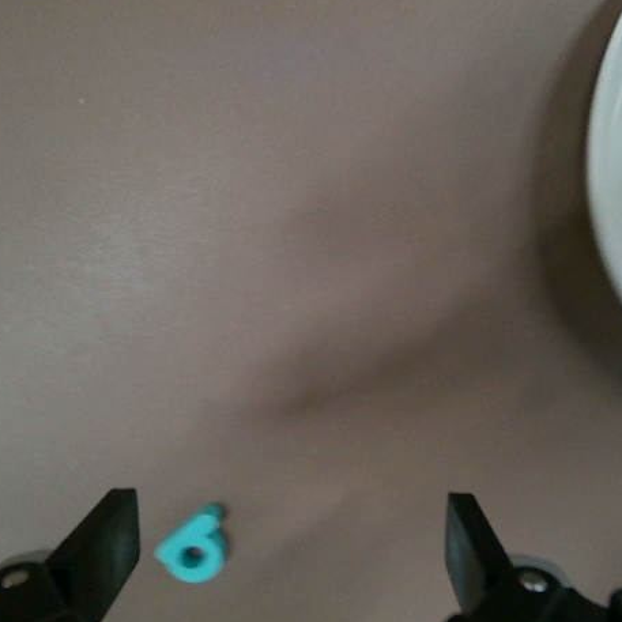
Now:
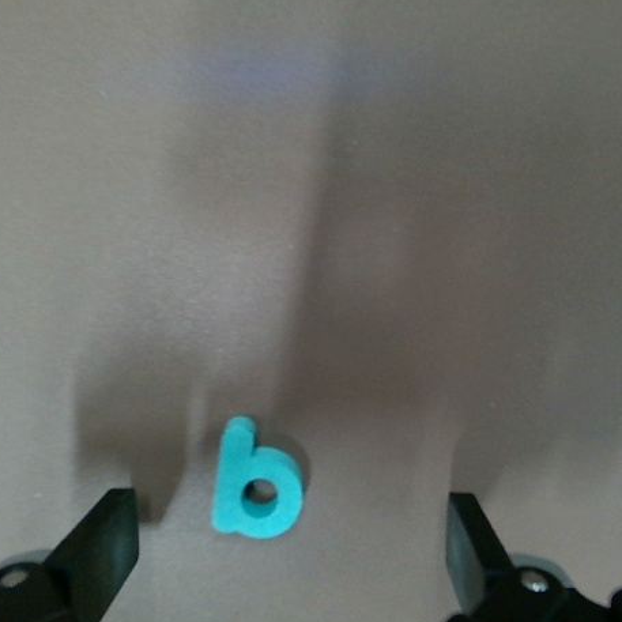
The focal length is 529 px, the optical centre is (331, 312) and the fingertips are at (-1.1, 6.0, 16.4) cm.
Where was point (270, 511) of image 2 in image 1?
[199, 564]
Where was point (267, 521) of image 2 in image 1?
[196, 571]
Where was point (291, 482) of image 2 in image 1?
[216, 551]
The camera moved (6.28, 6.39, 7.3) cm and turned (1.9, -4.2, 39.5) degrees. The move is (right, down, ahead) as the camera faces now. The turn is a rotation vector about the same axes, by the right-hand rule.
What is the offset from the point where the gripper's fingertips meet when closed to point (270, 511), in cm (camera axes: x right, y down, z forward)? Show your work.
Match in image 1: (199, 564)
Lens distortion: small
With the camera's turn undone = (199, 564) rotated by (-1.9, 4.2, -39.5) degrees = (432, 598)
Shift in x = 432 - 270 = 162 px
Pixels from centre = 432 - 331 = 101 px
Depth = (focal length * move right - pixels from centre * move ahead) / shift = (529 * 6.28 - 101 * 7.3) / 162 = (3322.12 - 737.3) / 162 = 2584.82 / 162 = 16.0 cm
Right of the camera = (x - centre x) * depth / focal length = (270 - 331) * 16.0 / 529 = -1.8 cm
Down from the camera = (y - centre y) * depth / focal length = (511 - 312) * 16.0 / 529 = 6.0 cm
From the fingertips = (right, down, depth) - fingertips = (-1.8, 6.0, 16.0) - (-1.1, 6.0, 16.4) = (-0.7, 0.0, -0.4) cm
Between the fingers? yes
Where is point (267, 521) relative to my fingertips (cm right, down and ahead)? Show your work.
Match in image 1: (196, 571)
Lens distortion: small
With the camera's turn undone = (196, 571) rotated by (-1.9, 4.2, -39.5) degrees = (435, 606)
Shift in x = 435 - 267 = 168 px
Pixels from centre = 435 - 331 = 104 px
Depth = (focal length * move right - pixels from centre * move ahead) / shift = (529 * 6.28 - 104 * 7.3) / 168 = (3322.12 - 759.2) / 168 = 2562.92 / 168 = 15.3 cm
Right of the camera = (x - centre x) * depth / focal length = (267 - 331) * 15.3 / 529 = -1.9 cm
Down from the camera = (y - centre y) * depth / focal length = (521 - 312) * 15.3 / 529 = 6.0 cm
From the fingertips = (right, down, depth) - fingertips = (-1.9, 6.0, 15.3) - (-1.1, 6.0, 16.4) = (-0.8, 0.0, -1.1) cm
Between the fingers? yes
